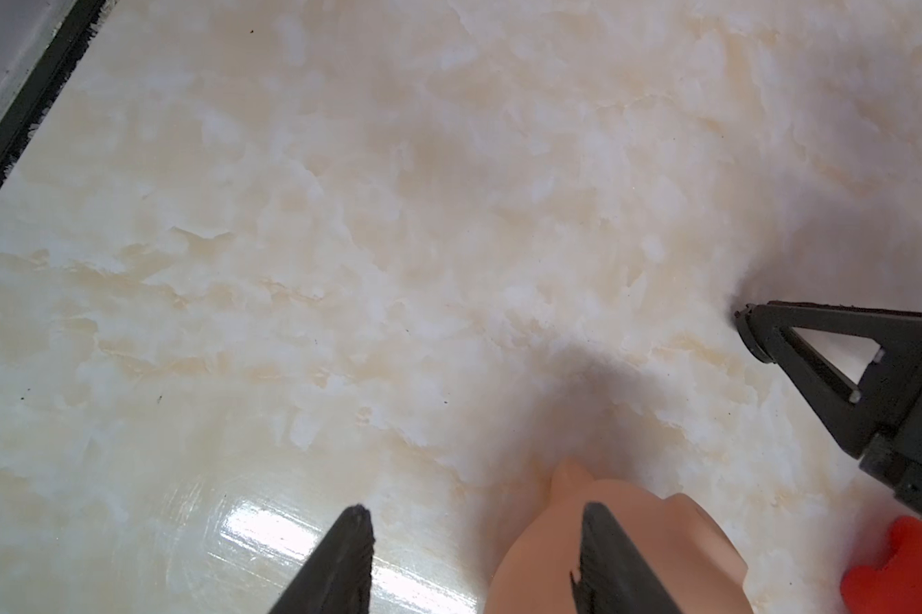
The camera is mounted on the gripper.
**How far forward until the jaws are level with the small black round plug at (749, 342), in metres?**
It's 0.165 metres.

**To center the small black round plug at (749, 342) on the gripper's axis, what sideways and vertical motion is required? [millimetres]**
To line the gripper up with the small black round plug at (749, 342) in its own frame, it should move 167 millimetres to the right and 70 millimetres down.

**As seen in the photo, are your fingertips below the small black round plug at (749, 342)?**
Yes.

